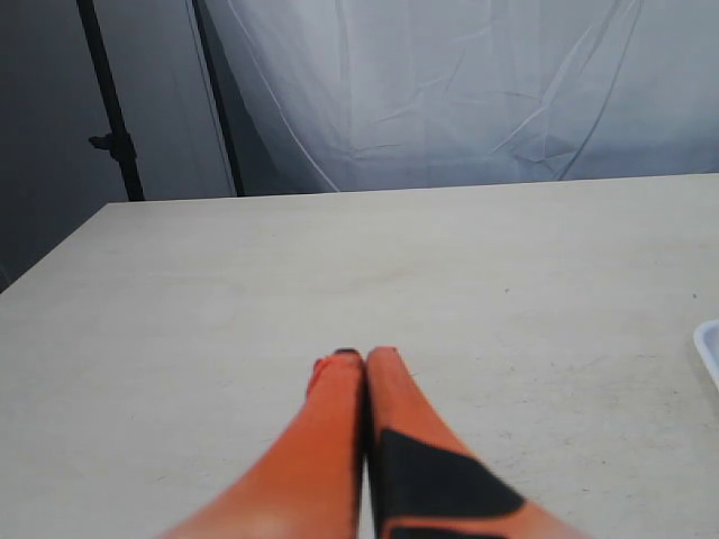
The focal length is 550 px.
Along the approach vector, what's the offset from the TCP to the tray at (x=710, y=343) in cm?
About 25.7cm
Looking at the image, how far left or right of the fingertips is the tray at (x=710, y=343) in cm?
25.7cm right
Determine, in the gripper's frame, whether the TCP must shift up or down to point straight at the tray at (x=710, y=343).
Down
